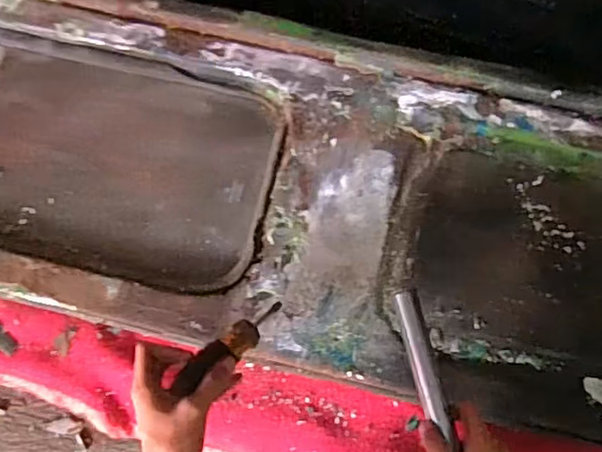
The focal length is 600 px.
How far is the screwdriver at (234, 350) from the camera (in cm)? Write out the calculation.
Edge pixels: (168, 392), (281, 307)
True size parallel to the image plane ~ 13.5 cm
Apparent size = sqrt((281 - 168)**2 + (392 - 307)**2) = 141 px
Depth = focal length * true size / apparent size = 600 * 13.5 / 141 = 57.4 cm
